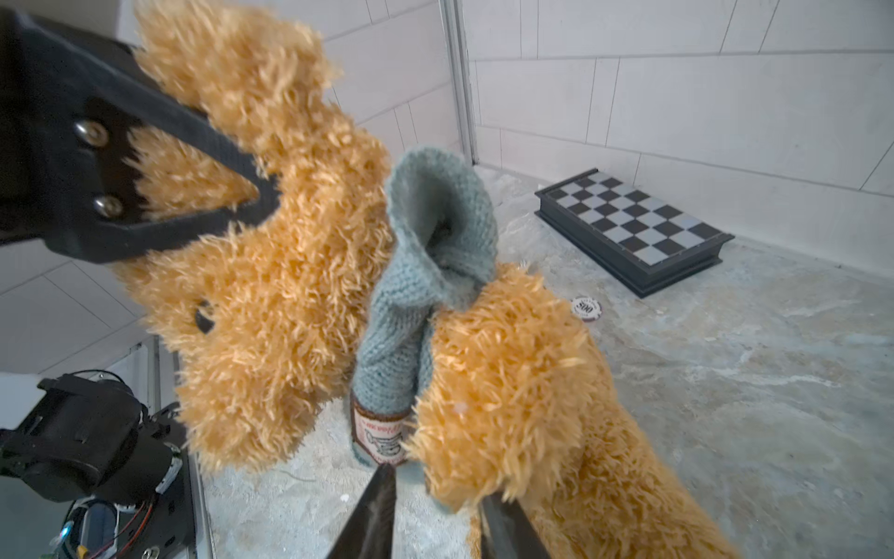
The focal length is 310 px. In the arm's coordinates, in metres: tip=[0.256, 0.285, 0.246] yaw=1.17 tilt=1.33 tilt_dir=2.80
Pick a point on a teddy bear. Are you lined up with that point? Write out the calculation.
Teddy bear: pixel (259, 299)
Going straight down, the gripper lands at: (427, 481)
Gap right in the picture: about -0.046 m
Gap up in the picture: about 0.039 m
Picture right, in the arm's axes = (cos(yaw), sin(yaw)) = (cos(1.17), sin(1.17)) = (0.390, 0.921)
Picture up, in the arm's axes = (-sin(yaw), cos(yaw)) = (-0.921, 0.390)
Move = gap right * picture right + gap up * picture up = -0.046 * (0.390, 0.921) + 0.039 * (-0.921, 0.390) = (-0.054, -0.027) m
New position = tip + move = (0.256, 0.285) + (-0.054, -0.027) = (0.202, 0.258) m
Length of the move = sqrt((-0.054)^2 + (-0.027)^2) = 0.060 m
Lined up (within 0.02 m)? 0.060 >= 0.02, so no
